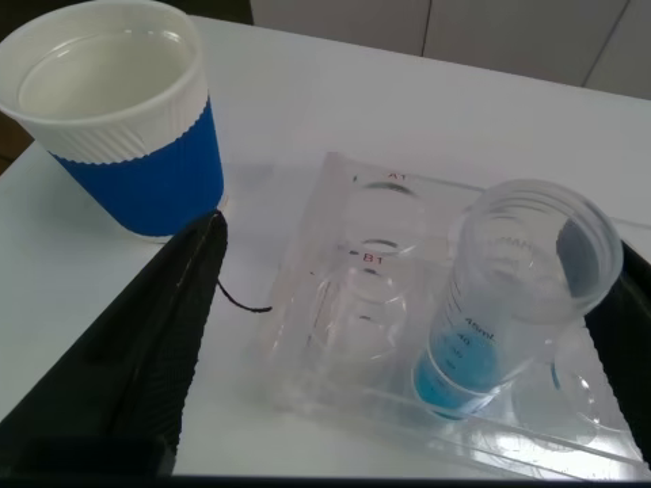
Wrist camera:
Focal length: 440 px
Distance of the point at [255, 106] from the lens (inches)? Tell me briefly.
Somewhere near 11.1 inches.
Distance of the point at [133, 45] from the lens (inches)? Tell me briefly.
Somewhere near 7.1 inches.
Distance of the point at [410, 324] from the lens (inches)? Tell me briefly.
Somewhere near 7.7 inches.
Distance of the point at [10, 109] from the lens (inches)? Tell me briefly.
Somewhere near 6.0 inches.
